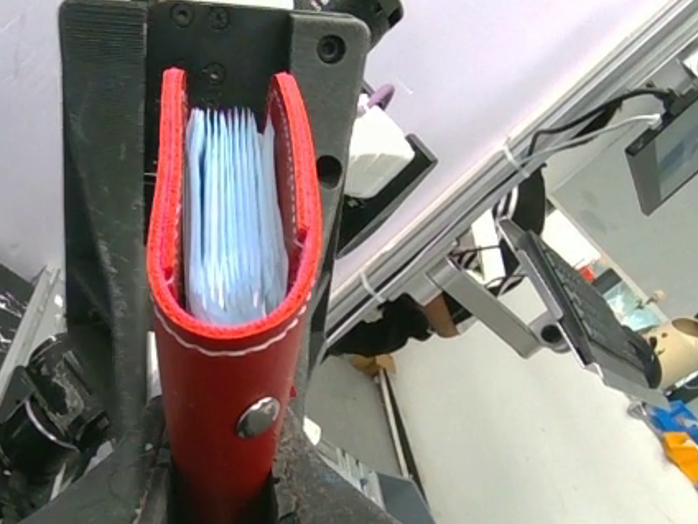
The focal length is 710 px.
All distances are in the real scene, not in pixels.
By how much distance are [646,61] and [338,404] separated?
2614mm

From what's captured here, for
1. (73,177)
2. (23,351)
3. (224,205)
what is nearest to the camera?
(224,205)

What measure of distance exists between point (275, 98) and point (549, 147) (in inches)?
27.38

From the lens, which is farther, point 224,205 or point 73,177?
point 73,177

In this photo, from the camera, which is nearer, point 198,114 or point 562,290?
point 198,114

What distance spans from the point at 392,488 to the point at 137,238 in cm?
268.4

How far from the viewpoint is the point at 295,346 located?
0.291 feet

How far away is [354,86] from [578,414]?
2.840 metres

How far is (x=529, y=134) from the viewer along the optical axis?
30.96 inches

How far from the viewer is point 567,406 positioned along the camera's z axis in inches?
114.00

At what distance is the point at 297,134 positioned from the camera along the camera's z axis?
0.344 ft

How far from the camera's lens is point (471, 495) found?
2897mm

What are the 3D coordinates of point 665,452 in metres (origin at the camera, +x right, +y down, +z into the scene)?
(1.059, 0.650, 2.553)

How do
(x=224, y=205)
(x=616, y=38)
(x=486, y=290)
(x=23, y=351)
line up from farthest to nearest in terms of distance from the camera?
(x=486, y=290) → (x=616, y=38) → (x=23, y=351) → (x=224, y=205)

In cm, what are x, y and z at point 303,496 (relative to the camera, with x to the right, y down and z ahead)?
(-0.6, 3.0, 8.8)

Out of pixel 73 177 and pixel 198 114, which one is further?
pixel 73 177

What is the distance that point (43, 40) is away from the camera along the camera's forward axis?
67.2cm

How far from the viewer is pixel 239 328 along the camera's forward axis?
0.266ft

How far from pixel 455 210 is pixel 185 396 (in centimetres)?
74.2

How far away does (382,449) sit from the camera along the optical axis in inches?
126.87

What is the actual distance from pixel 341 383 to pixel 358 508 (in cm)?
339.4

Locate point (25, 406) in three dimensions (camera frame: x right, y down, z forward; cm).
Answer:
(-25.8, 11.4, 53.0)

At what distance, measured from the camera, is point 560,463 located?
272.8cm
